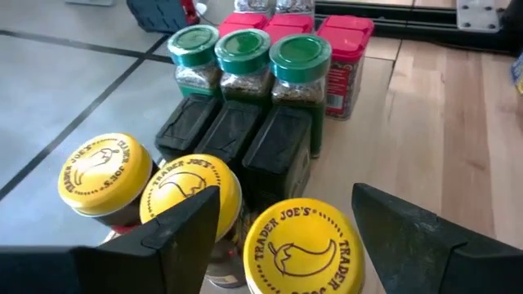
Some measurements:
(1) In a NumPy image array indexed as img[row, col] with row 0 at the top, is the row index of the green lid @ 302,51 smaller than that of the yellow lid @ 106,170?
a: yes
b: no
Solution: a
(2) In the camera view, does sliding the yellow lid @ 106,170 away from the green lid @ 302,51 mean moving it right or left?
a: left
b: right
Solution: a
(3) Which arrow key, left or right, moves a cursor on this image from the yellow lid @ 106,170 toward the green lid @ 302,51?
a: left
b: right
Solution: b
